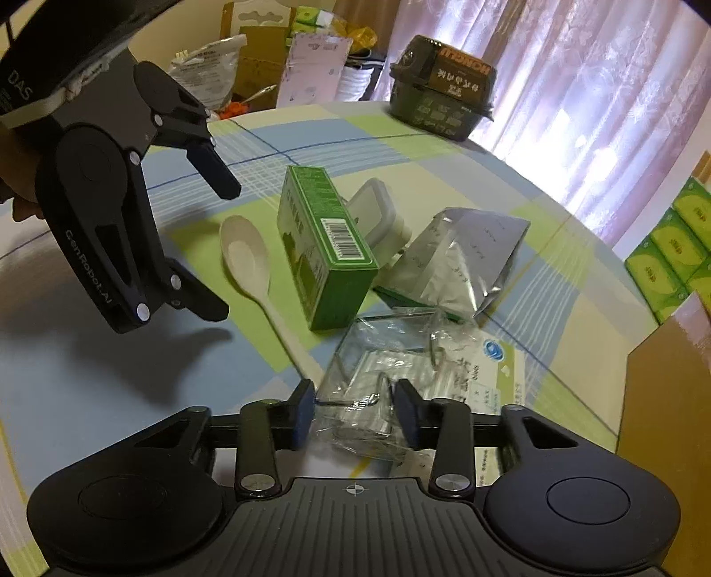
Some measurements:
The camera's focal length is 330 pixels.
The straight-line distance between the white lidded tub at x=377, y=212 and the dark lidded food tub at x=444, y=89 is 42.0 cm.
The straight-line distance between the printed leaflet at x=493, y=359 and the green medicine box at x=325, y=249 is 13.2 cm.
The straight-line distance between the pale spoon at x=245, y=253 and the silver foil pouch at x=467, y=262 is 16.0 cm.
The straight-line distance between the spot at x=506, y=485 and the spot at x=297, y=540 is 4.0 cm.
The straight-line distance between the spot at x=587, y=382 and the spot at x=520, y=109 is 137.0 cm.
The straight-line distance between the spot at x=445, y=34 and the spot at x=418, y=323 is 158.0 cm.
